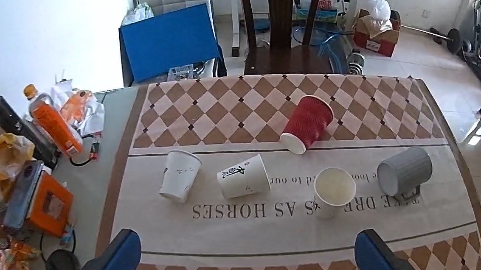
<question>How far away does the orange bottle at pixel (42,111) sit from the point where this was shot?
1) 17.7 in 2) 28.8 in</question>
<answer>1</answer>
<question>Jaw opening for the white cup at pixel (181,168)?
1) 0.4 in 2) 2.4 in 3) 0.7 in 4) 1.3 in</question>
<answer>2</answer>
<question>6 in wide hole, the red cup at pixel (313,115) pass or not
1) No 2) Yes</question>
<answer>2</answer>
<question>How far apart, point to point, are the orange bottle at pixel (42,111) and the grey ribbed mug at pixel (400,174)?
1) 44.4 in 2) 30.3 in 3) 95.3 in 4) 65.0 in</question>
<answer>2</answer>
